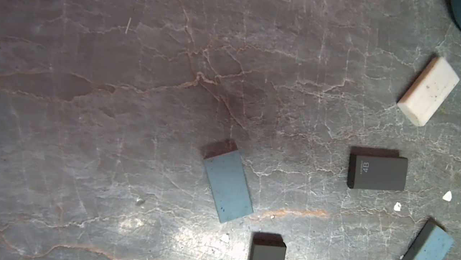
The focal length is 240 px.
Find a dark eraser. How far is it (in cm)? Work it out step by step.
Location: (373, 172)
Opposite edges: (348, 170), (406, 175)
Span in pixels = √((406 − 348)² + (175 − 170)²) = 58 px
Actual span ≈ 4.6 cm
Distance from the camera = focal length × actual span / span in pixels = 240 × 4.6 / 58 = 19.0 cm
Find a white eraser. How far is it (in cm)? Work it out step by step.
Location: (431, 89)
Opposite edges: (415, 80), (442, 102)
Span in pixels = √((442 − 415)² + (102 − 80)²) = 35 px
Actual span ≈ 2.7 cm
Distance from the camera = focal length × actual span / span in pixels = 240 × 2.7 / 35 = 18.5 cm
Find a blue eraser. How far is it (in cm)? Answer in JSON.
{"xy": [431, 246], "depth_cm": 20.1}
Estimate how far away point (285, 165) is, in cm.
18.2
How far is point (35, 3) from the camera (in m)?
0.14
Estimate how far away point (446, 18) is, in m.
0.19
